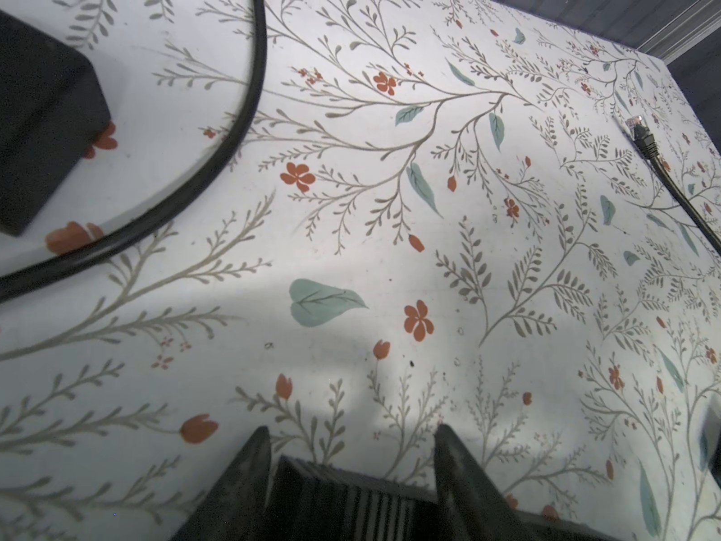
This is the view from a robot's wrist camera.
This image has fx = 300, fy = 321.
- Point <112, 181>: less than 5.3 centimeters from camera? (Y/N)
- N
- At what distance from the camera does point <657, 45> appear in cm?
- Approx. 49.8 centimeters
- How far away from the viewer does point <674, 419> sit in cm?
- Approx. 20.1 centimeters
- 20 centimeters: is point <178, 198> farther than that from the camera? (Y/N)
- N
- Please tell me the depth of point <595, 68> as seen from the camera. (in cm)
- Approx. 34.6 centimeters
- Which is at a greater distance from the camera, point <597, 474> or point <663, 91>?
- Point <663, 91>
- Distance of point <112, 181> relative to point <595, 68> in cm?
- Approx. 46.2 centimeters
